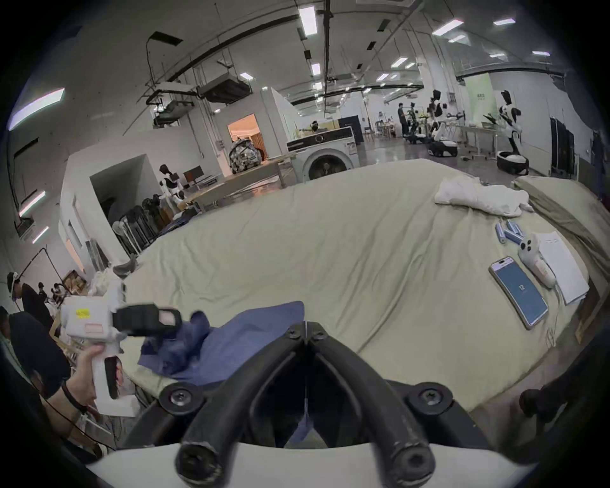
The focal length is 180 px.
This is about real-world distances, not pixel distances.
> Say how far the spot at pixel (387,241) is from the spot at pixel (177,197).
About 430.2 centimeters.
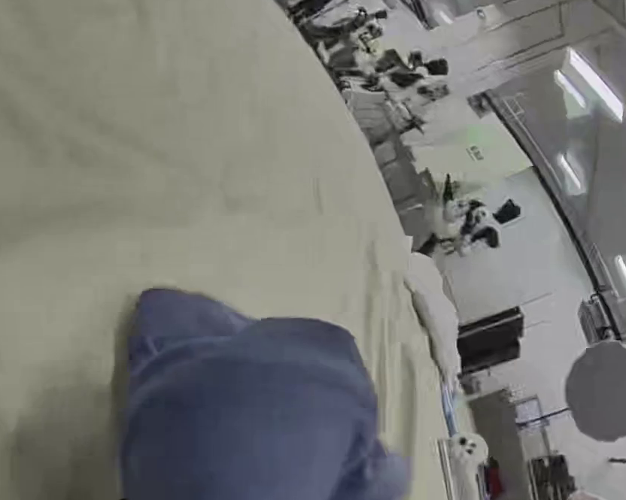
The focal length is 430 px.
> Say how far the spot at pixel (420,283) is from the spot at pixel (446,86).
About 590.2 centimeters.
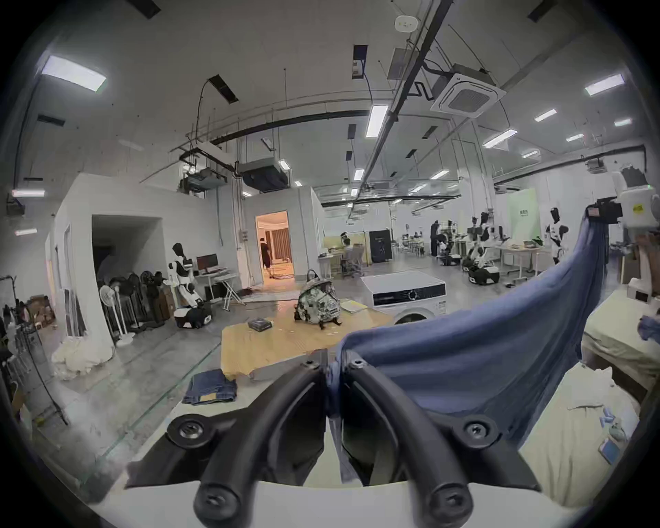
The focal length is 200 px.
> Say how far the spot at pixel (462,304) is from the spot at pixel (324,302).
About 280.9 centimeters.
